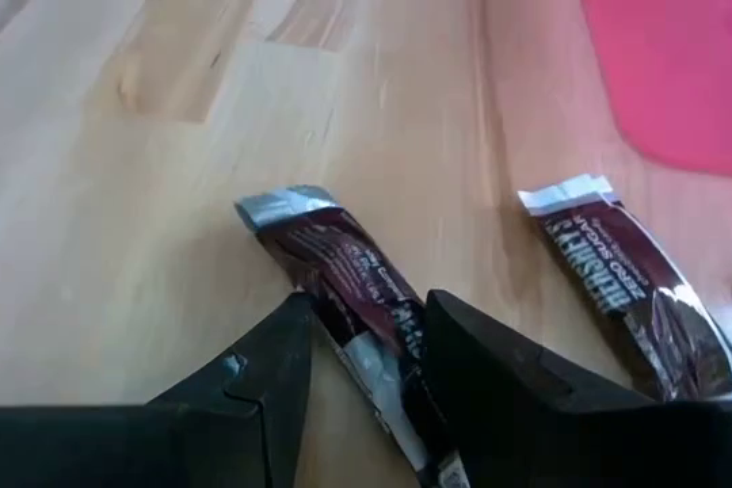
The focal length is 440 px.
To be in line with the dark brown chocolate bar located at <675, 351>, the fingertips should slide 7 centimetres right.
